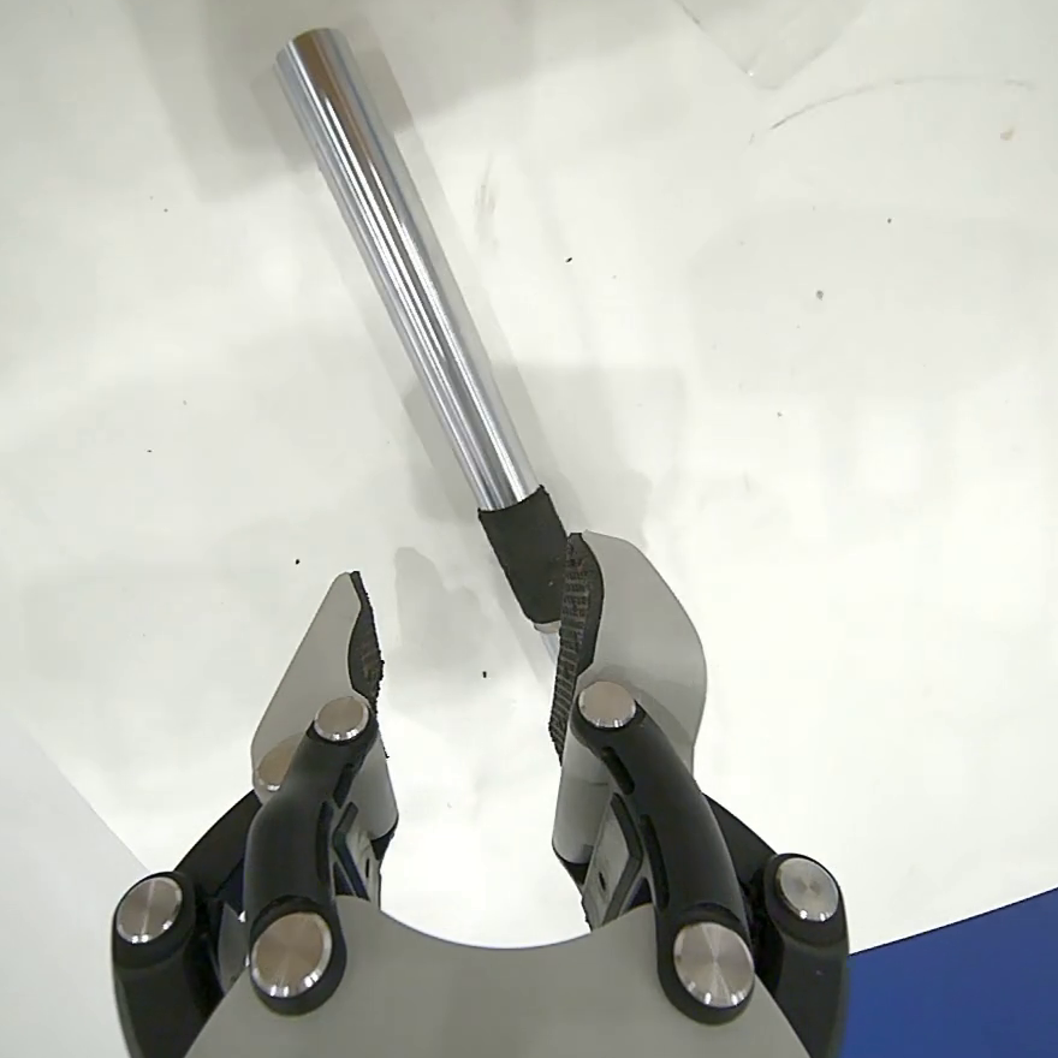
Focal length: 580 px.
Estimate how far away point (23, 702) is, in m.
0.178
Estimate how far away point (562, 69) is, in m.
0.117
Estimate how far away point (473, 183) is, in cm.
12.6
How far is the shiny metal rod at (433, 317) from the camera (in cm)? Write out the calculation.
Physical span ≈ 10.8 cm
Edges: (301, 35), (519, 500)
Span in pixels = sqrt((519 - 301)^2 + (500 - 35)^2) = 514 px
Depth = focal length * physical span / span in pixels = 580 * 10.8 / 514 = 12.2 cm
